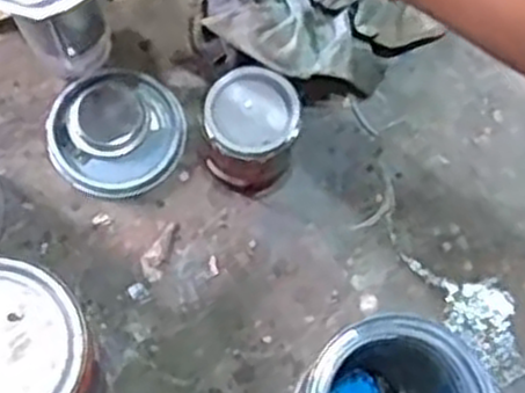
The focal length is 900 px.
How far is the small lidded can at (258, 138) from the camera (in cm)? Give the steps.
Edges: (251, 66), (251, 196)
Actual span: about 9.5 cm
Span in the image = 196 - 66 = 130 px
Distance = focal length * actual span / span in the image = 900 * 9.5 / 130 = 65.8 cm
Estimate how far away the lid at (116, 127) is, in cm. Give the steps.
Edges: (46, 135), (187, 135)
Actual span: about 10.9 cm
Span in the image = 187 - 46 = 141 px
Distance = focal length * actual span / span in the image = 900 * 10.9 / 141 = 69.6 cm
